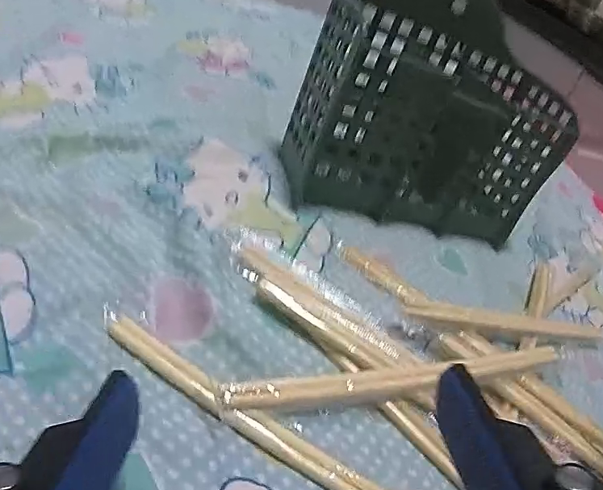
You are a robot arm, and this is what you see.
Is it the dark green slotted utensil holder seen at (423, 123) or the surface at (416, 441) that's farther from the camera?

dark green slotted utensil holder seen at (423, 123)

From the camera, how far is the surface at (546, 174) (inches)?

12.8

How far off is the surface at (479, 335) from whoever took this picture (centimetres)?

26.1

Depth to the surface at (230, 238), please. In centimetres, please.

25.3

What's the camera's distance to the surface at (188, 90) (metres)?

0.368

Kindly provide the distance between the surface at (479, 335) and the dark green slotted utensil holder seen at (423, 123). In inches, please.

4.9

